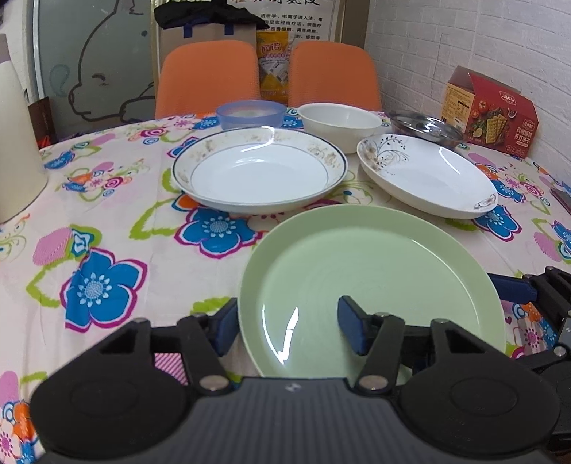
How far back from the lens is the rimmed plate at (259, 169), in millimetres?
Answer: It's 301 millimetres away.
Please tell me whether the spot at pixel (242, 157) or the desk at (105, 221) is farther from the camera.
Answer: That would be the spot at pixel (242, 157).
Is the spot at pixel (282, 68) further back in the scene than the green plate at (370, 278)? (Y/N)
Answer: Y
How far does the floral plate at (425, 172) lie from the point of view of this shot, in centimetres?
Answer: About 32.6 centimetres.
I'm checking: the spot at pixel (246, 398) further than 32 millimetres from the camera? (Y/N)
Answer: Y
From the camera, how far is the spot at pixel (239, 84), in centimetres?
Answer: Estimated at 79.4 centimetres.
